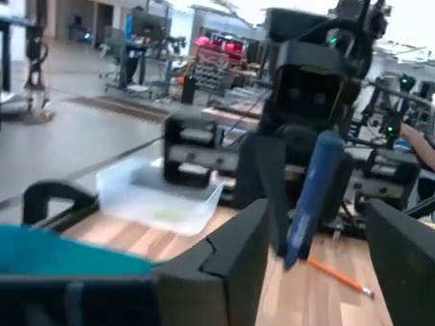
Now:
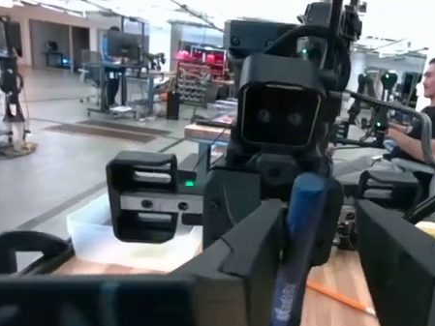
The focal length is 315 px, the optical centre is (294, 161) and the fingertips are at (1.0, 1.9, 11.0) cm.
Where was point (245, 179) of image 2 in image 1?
[274, 144]
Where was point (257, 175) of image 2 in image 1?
[283, 142]
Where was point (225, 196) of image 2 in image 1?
[256, 156]
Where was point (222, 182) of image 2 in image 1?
[255, 144]
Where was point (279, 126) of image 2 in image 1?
[306, 103]
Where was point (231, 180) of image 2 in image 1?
[262, 143]
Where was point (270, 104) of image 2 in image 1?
[301, 84]
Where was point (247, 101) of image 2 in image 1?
[282, 79]
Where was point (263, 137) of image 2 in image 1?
[291, 111]
